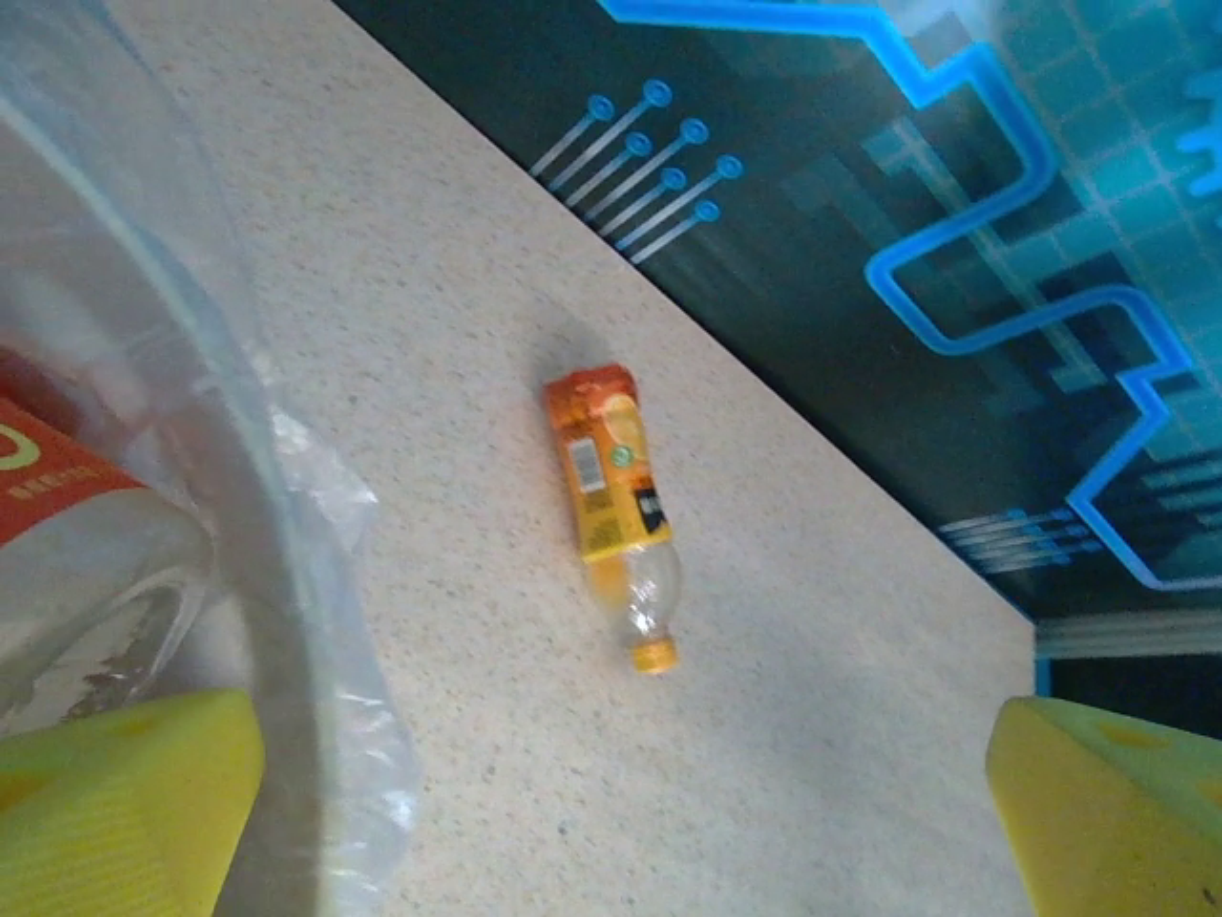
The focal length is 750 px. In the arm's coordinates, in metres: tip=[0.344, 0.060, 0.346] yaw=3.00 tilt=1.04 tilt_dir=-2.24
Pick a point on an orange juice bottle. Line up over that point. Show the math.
Orange juice bottle: pixel (631, 554)
Spot straight below the gripper: (137, 732)
Offset right in the picture: about 0.244 m
Offset up in the picture: about 0.112 m
Picture right, in the arm's axes = (cos(yaw), sin(yaw)) = (cos(3.00), sin(3.00)) = (-0.990, 0.141)
Picture up, in the arm's axes = (-sin(yaw), cos(yaw)) = (-0.141, -0.990)
Move = offset right * picture right + offset up * picture up = 0.244 * (-0.990, 0.141) + 0.112 * (-0.141, -0.990) = (-0.257, -0.076) m
New position = tip + move = (0.344, 0.060) + (-0.257, -0.076) = (0.087, -0.016) m
Length of the move = sqrt((-0.257)^2 + (-0.076)^2) = 0.268 m
Lined up before the move (within 0.02 m)? 0.268 >= 0.02, so no
